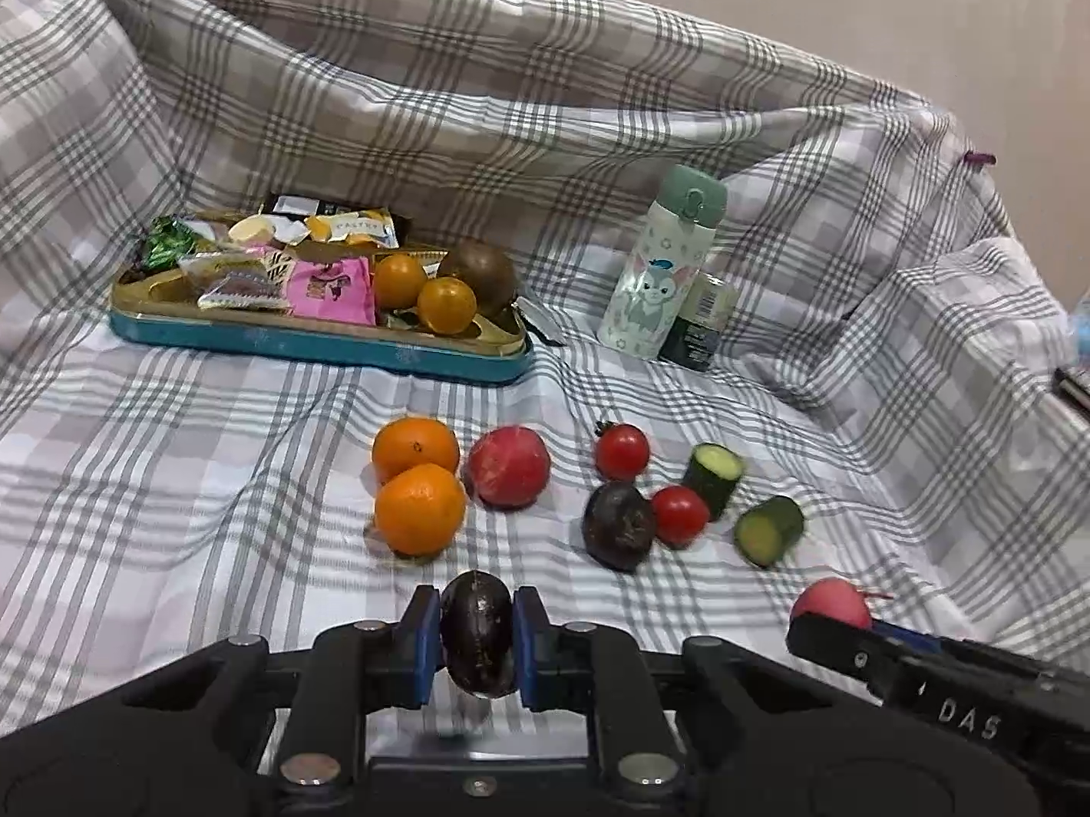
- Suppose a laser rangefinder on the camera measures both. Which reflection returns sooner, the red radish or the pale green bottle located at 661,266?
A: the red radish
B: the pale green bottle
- A
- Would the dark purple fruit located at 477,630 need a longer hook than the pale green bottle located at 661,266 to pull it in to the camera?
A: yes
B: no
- B
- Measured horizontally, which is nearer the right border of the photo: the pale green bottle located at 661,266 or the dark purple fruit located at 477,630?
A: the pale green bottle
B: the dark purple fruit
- A
